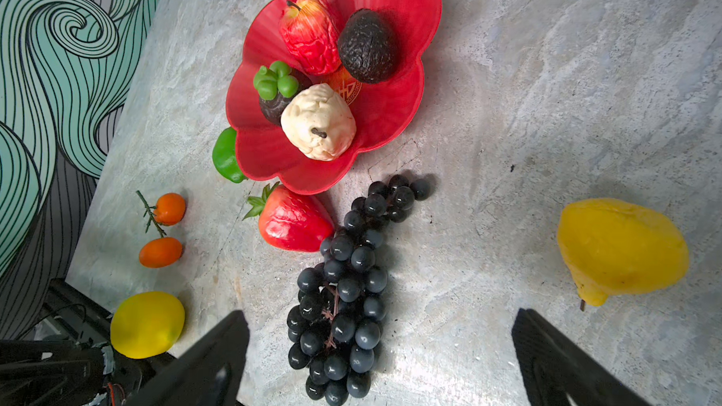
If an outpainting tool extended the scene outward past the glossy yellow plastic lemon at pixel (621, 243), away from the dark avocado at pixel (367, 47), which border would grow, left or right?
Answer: right
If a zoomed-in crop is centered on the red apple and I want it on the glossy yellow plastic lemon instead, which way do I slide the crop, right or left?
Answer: right
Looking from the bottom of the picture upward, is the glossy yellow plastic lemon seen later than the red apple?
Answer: no
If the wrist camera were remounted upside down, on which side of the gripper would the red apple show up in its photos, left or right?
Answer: right
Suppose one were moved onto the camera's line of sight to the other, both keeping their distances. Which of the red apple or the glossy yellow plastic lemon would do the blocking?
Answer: the glossy yellow plastic lemon
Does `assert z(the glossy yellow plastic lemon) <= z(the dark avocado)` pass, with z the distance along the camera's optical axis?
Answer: yes
